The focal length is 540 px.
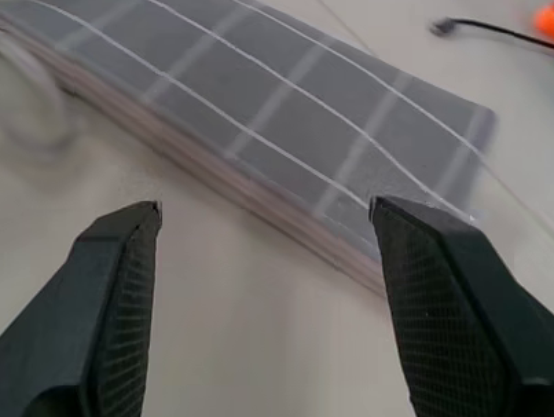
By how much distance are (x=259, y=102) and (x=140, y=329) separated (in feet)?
0.613

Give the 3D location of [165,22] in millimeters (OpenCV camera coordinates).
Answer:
(-56, -94, 268)

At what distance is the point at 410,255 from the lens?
0.086 meters

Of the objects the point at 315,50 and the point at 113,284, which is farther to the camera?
the point at 315,50

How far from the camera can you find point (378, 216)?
10.6 cm

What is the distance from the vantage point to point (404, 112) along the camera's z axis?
11.30 inches

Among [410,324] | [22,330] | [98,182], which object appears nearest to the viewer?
[22,330]

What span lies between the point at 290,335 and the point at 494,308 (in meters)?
0.150

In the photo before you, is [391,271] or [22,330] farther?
[391,271]

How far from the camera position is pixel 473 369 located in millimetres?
67

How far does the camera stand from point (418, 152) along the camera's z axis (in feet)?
0.886

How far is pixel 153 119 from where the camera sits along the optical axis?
230 millimetres

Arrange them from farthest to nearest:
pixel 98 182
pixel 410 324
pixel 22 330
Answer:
pixel 98 182 > pixel 410 324 > pixel 22 330

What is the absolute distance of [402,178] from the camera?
0.257 m

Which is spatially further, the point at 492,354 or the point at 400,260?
the point at 400,260

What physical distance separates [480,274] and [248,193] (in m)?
0.165

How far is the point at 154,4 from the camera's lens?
276mm

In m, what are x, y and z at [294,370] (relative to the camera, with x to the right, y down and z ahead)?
(0.006, 0.058, 0.199)

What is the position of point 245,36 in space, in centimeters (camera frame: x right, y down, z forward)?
(-1.7, -9.1, 28.3)

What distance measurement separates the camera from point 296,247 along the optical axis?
23.8 centimetres

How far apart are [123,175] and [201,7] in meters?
0.117

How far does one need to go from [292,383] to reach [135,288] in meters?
0.130

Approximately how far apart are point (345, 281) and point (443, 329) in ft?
0.534
